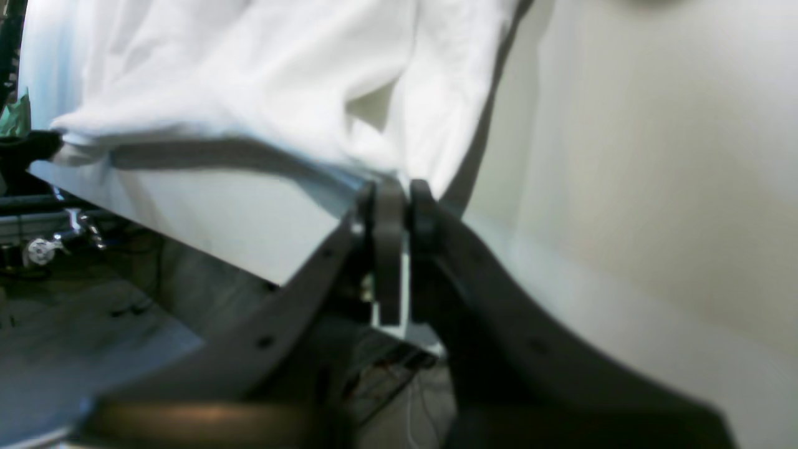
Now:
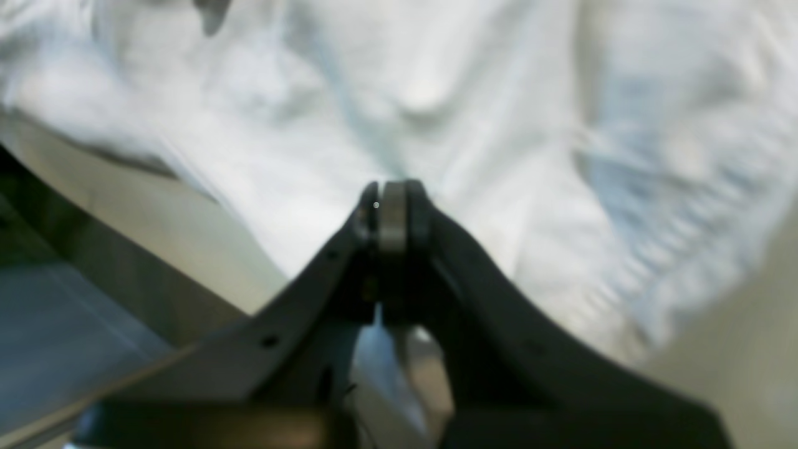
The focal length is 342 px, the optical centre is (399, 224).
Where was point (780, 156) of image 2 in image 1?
[507, 111]
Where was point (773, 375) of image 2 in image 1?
[550, 237]
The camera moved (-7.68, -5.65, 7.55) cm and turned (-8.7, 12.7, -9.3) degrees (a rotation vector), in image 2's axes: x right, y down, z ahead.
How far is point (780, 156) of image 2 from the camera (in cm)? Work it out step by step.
In image 1: (507, 111)
Lens distortion: too large to triangulate
Depth ≈ 9.0 cm
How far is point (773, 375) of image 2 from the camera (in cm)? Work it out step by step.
In image 1: (550, 237)
Lens distortion: too large to triangulate
Depth ≈ 9.9 cm
